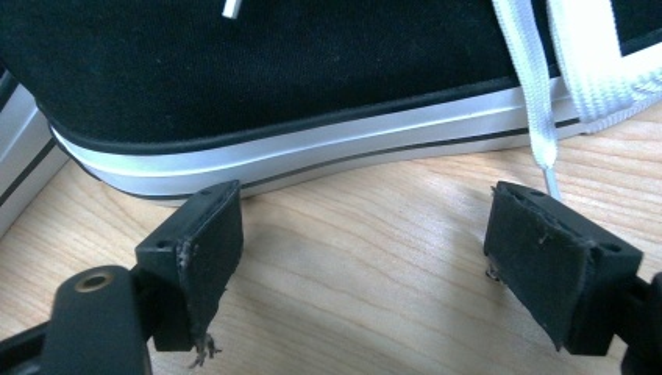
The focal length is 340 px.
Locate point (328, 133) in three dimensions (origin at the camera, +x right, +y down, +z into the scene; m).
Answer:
(0.000, -0.014, 0.091)

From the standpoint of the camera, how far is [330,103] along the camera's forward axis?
0.279 feet

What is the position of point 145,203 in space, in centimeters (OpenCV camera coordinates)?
(-6.1, 0.6, 11.2)

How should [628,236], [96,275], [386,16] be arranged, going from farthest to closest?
[628,236] > [386,16] > [96,275]

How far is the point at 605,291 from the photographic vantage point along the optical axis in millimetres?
60

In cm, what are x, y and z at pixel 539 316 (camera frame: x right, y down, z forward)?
(4.4, 2.7, 7.1)

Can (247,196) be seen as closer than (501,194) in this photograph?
No

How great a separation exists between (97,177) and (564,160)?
150mm

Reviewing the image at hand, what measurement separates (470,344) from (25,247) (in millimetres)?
137

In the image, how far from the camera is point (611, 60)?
76 millimetres

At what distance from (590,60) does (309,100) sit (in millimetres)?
65

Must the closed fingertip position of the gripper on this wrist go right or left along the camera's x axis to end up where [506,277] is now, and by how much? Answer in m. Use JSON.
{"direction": "right", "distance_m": 0.034}

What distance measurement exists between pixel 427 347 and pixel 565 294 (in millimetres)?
41

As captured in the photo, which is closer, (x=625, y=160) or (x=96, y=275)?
(x=96, y=275)

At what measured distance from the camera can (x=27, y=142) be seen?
10.8 cm

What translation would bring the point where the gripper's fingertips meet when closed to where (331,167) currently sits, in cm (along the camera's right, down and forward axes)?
(-0.8, -1.3, -0.2)

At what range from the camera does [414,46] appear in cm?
8.5

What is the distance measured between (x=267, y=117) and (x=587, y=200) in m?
0.108

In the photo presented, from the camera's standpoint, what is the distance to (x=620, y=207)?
0.365 feet

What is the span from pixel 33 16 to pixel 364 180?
9.1 cm

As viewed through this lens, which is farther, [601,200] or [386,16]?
[601,200]

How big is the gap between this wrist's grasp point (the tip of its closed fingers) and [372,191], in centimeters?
0.8

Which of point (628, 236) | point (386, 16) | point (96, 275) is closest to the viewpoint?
point (96, 275)

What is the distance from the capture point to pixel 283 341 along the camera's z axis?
93 millimetres

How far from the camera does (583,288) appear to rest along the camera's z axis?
0.061m

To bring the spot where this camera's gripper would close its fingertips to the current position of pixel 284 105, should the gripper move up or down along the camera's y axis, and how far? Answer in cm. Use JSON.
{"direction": "up", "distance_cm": 2.6}

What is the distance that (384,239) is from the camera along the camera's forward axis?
0.107 m
